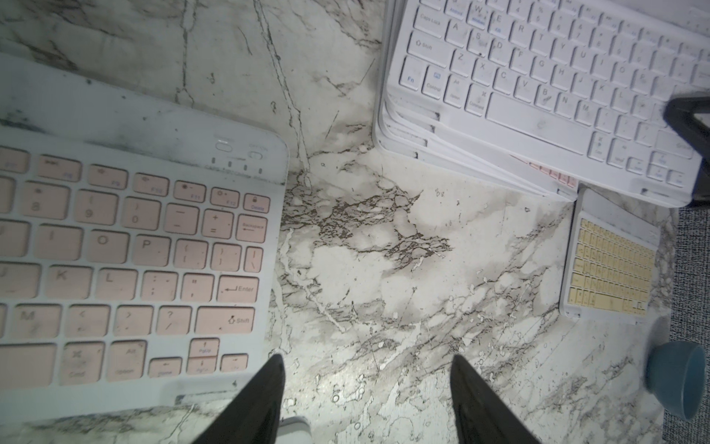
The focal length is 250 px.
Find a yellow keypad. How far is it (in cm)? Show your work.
Pixel: (612, 265)
Edges: (605, 309), (618, 235)
Size in the image = √((618 − 605)² + (309 − 235)²) = 75 px
Physical size ≈ 10.1 cm
Distance = focal length × physical size / size in the image = 250 × 10.1 / 75 = 33.7 cm
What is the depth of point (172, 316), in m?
0.130
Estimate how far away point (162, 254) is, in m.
0.127
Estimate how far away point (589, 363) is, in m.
0.335
